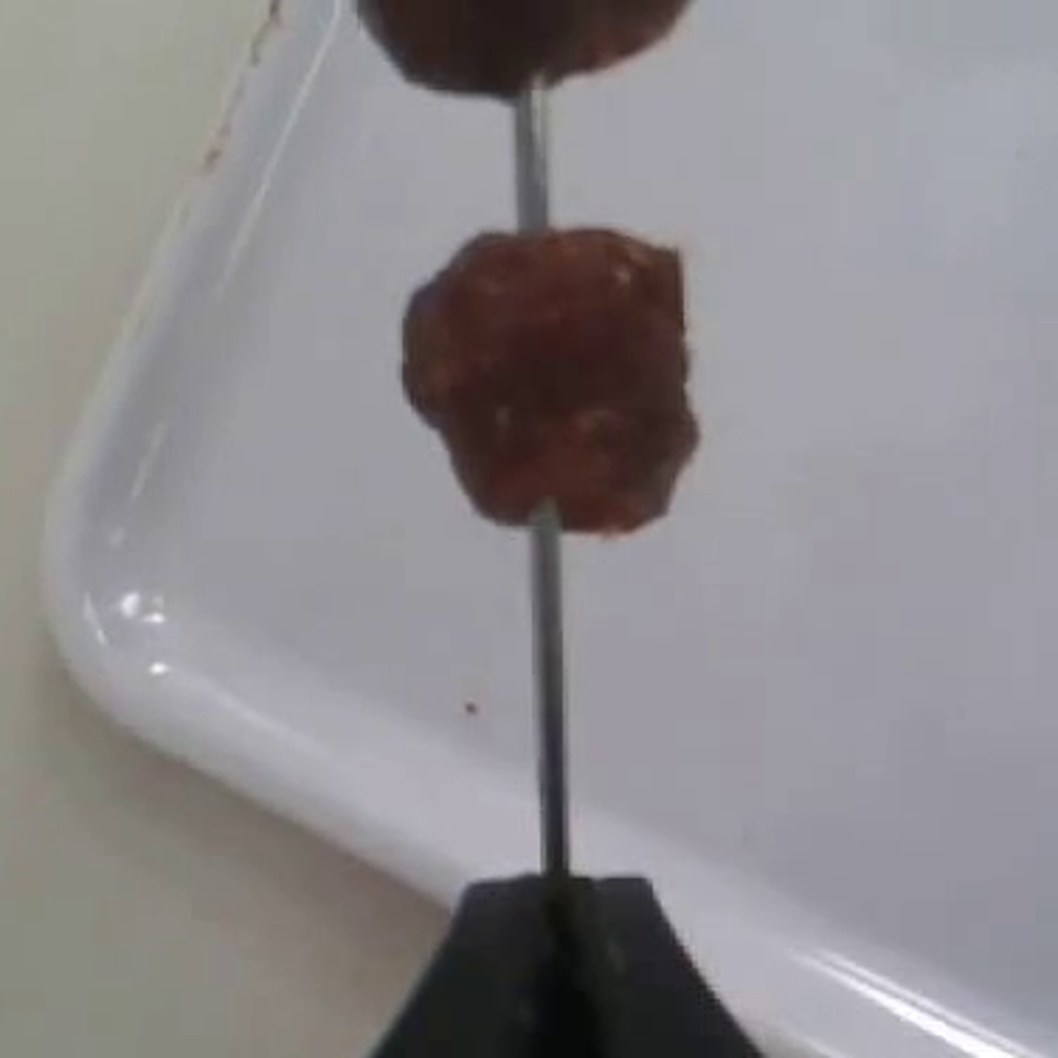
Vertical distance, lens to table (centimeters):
17.9
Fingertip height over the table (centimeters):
6.3
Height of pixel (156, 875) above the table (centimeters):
0.0
